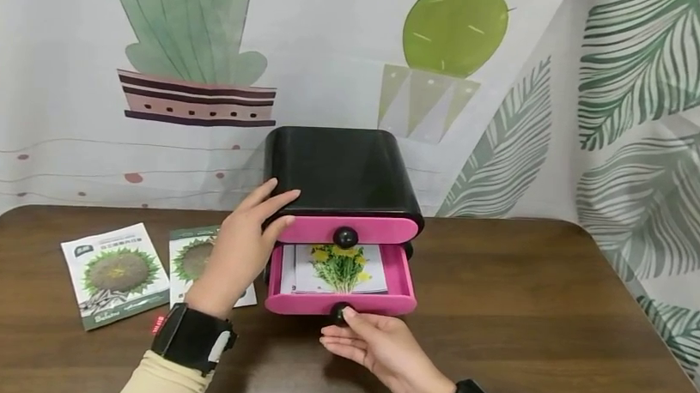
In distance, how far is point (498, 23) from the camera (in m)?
0.498

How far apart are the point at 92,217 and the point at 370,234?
0.477m

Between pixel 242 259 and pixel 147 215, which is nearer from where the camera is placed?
pixel 242 259

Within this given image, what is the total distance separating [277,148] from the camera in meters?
0.571

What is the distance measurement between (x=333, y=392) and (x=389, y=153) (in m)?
0.346

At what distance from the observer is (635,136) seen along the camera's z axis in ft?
1.970

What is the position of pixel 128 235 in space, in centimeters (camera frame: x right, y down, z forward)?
(-33.6, 6.6, 61.6)

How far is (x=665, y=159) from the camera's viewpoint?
0.569 metres

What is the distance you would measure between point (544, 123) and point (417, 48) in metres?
0.250

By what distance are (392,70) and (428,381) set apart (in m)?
0.409

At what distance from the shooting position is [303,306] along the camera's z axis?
0.462 m

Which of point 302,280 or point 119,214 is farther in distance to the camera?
point 119,214

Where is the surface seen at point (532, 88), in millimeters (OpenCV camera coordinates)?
(249, -162, 583)

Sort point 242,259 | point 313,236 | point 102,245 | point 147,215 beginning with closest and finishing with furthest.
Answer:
point 242,259, point 313,236, point 102,245, point 147,215

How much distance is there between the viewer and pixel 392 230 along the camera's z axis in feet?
1.609

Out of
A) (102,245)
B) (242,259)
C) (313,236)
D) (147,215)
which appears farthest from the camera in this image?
(147,215)

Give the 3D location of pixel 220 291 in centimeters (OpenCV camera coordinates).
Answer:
(-12.0, 9.8, 37.4)

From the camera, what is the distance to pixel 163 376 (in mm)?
330

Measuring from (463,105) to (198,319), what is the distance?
0.450m

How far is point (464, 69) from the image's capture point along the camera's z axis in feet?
1.784

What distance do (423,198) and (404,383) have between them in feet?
1.295

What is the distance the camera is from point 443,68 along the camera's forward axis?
54.4 centimetres
